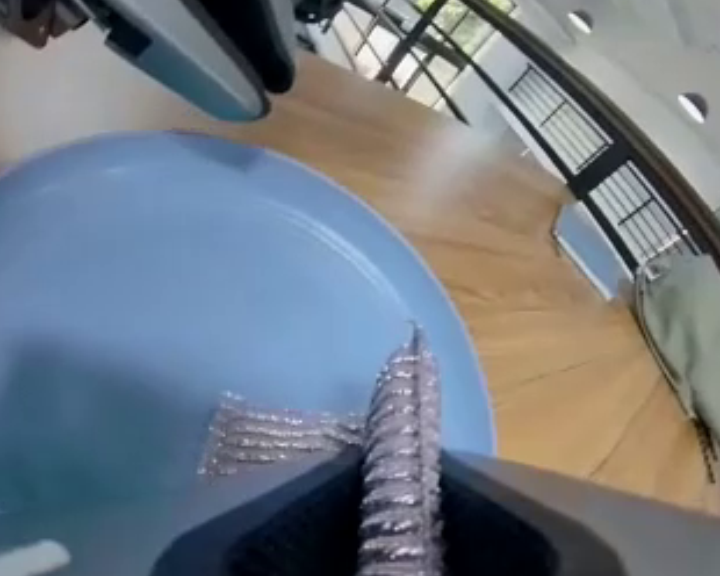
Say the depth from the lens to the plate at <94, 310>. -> The plate at <94, 310> has a depth from the camera of 4.9 inches.
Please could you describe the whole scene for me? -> A gripper with dark fingers is holding a sparkly, ribbed, greyish-pink item over a blue plate on a wooden surface. Part of another piece of equipment reaches in at the top left. Black railings, windows and a pale ceiling with round lights are visible in the background.
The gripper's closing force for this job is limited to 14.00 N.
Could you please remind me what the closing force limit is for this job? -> The closing force limit is 14.00 N.
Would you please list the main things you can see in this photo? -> I can see a blue plate, a sparkly ribbed item, dark gripper fingers, a wooden surface, black railings, a greenish item at the right and part of some equipment at the top.
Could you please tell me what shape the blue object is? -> It looks round, with a curved raised rim.
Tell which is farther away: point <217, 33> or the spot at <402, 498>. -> Of the two, point <217, 33> and the spot at <402, 498>, the farther is point <217, 33>.
